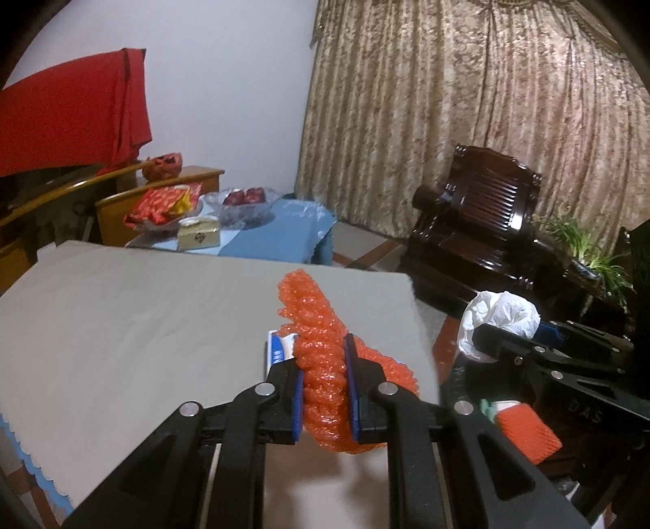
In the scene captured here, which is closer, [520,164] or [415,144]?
[520,164]

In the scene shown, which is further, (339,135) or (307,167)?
(307,167)

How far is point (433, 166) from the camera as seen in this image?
1.765 m

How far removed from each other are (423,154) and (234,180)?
1623 mm

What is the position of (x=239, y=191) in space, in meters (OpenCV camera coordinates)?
(-0.301, -0.302, 0.809)

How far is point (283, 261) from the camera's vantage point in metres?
0.609

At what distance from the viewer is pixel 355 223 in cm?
238.4

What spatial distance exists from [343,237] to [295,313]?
2.026 m

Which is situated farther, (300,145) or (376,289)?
(300,145)

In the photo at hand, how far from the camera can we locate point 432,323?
1.230 meters

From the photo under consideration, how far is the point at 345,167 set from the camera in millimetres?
2209

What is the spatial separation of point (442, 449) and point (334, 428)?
44mm

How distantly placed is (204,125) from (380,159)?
151.2 centimetres

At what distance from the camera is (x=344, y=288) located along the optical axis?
53.0 cm

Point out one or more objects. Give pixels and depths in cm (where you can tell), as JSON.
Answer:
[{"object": "blue cloth", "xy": [280, 236], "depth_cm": 73.9}, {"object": "fruit bowl", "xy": [243, 203], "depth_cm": 76.2}, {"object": "potted plant", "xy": [588, 252]}, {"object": "tissue box", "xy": [199, 236], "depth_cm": 59.4}, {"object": "dark wooden armchair", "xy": [479, 219], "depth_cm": 147.8}, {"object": "orange foam net", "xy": [320, 361]}]

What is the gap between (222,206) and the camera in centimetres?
71.2

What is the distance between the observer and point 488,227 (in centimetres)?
144.1

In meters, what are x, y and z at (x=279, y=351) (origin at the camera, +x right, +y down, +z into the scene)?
(-0.062, 0.101, 0.325)
